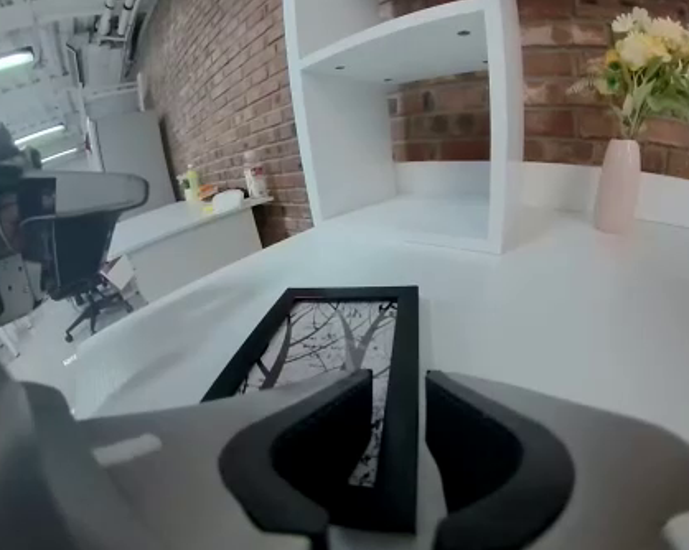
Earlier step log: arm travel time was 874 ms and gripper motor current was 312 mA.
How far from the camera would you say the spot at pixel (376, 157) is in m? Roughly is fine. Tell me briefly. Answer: About 0.44 m from the camera.
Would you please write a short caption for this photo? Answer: A robot gripper reaches towards a framed picture of trees on a white table.
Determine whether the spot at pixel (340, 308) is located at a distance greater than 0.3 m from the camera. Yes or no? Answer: no
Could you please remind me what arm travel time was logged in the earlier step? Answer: The logged arm travel time was 874 ms.
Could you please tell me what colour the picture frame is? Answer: The picture frame is black.
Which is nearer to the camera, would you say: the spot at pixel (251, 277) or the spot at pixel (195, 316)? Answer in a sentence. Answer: The spot at pixel (195, 316) is the nearer one.
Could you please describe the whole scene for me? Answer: A gripper with dark fingers is over a white table where a framed picture of bare trees lies flat. Behind it are a white shelf unit and a vase of pale flowers, set against a brick wall. Further back on the left, there is an office chair and another white desk with a few items on it.
